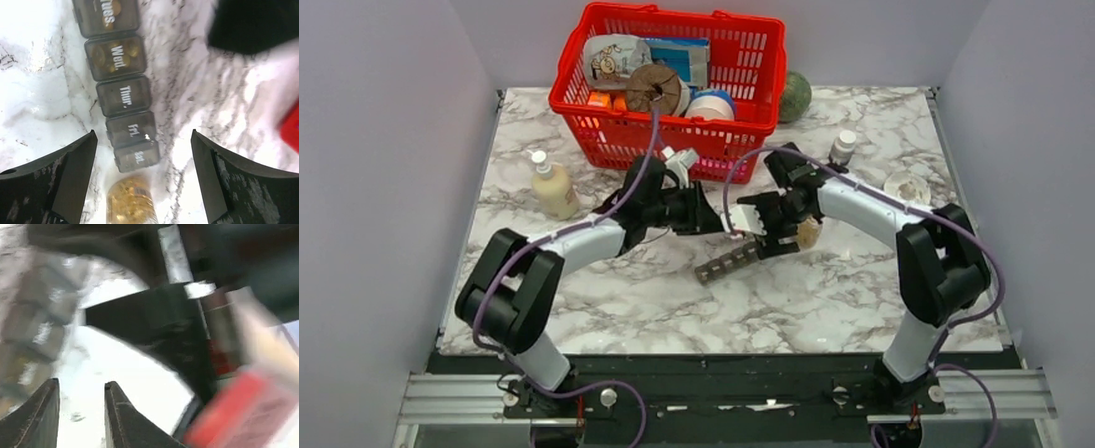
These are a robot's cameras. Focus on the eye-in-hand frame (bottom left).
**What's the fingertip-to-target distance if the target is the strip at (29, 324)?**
97 mm.

